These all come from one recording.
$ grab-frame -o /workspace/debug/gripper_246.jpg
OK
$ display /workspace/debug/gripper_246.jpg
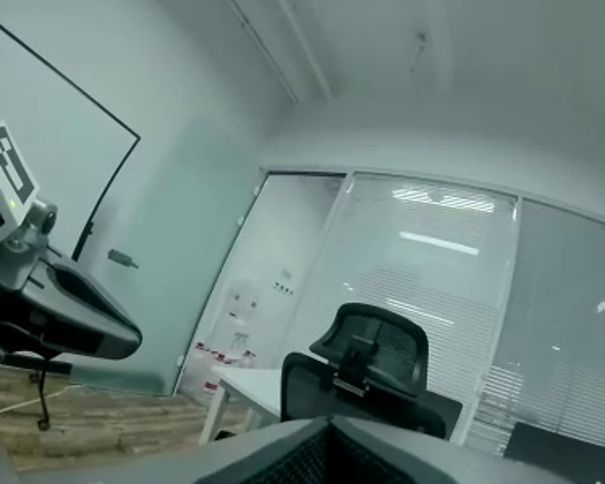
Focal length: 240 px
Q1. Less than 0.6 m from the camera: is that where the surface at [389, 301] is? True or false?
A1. False

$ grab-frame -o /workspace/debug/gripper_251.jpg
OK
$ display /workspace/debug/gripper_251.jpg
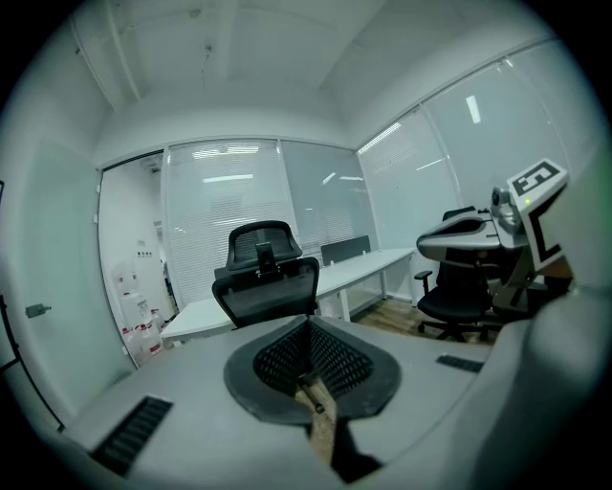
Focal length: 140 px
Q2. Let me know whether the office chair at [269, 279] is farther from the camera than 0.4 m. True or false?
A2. True

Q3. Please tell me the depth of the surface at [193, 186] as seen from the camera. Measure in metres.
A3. 1.18 m

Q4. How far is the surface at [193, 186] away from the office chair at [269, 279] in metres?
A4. 1.35 m

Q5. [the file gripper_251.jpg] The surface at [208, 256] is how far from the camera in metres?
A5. 1.22 m

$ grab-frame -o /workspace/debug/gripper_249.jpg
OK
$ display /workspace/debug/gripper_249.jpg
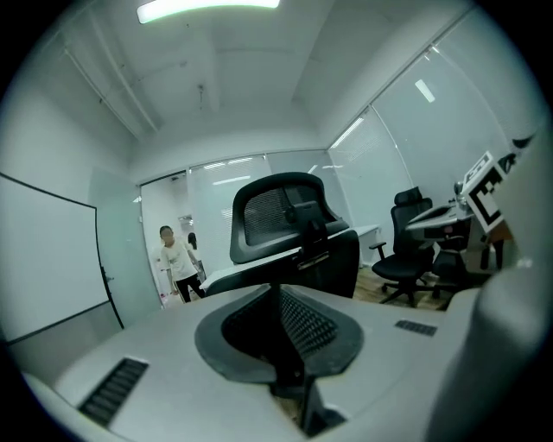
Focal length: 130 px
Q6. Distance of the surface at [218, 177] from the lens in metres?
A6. 1.92 m

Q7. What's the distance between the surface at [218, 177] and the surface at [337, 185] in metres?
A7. 2.17 m

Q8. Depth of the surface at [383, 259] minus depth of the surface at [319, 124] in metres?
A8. -1.15 m

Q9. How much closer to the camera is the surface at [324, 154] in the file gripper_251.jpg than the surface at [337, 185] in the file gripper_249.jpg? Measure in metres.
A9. 0.51 m

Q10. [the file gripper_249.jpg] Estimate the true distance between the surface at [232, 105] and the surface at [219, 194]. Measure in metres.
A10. 2.04 m

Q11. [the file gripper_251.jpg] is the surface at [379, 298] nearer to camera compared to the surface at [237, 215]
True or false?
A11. False

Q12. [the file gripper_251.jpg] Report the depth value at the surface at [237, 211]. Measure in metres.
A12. 1.36 m

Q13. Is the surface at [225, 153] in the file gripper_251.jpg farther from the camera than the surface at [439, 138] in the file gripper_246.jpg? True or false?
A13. False

